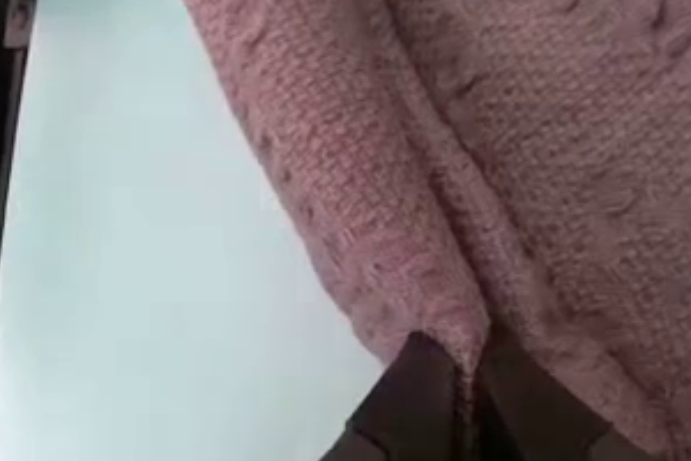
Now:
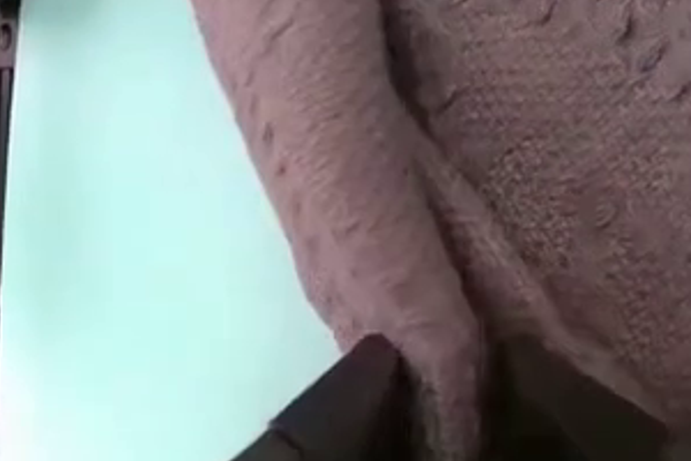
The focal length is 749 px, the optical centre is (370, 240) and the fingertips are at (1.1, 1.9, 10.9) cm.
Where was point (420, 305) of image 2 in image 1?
[449, 290]
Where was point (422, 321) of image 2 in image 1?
[453, 305]
